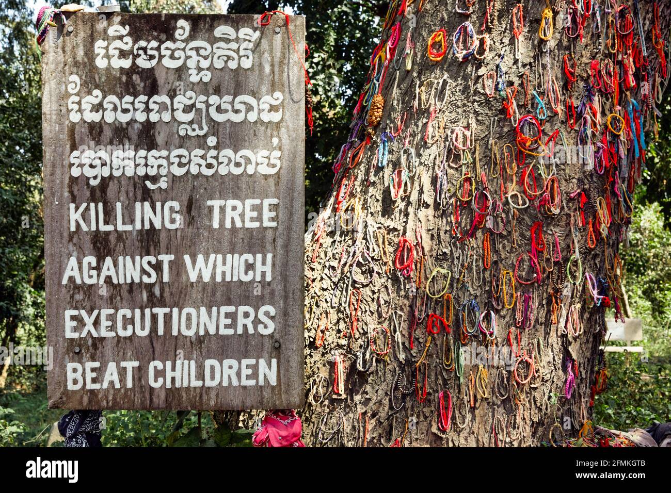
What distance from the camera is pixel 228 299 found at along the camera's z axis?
2.19 meters

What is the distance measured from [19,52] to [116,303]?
812 cm

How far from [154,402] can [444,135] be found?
5.19ft

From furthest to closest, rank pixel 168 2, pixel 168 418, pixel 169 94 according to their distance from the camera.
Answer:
1. pixel 168 2
2. pixel 168 418
3. pixel 169 94

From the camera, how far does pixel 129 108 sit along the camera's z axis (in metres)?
2.17

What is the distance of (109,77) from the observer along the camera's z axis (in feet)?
7.14

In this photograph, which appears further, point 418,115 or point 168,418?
point 168,418

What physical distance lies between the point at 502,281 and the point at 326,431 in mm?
944

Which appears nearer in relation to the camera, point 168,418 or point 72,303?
point 72,303

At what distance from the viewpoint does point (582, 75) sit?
231 centimetres

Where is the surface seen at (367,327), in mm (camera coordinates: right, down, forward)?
(132, 331, 2305)

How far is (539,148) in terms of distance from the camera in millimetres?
2268

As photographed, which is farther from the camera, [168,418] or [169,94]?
[168,418]

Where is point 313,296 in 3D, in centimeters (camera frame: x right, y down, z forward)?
(-10, 22, 243)

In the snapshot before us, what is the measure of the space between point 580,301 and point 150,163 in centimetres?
181

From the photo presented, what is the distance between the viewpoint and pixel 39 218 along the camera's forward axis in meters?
8.77

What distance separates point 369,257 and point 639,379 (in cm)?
670

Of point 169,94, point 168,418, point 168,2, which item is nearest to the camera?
point 169,94

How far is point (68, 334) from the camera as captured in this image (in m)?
2.19

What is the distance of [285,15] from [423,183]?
0.86m

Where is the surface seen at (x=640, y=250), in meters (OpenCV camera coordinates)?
(7.04, 0.10, 12.99)

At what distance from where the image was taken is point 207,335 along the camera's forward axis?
219 cm
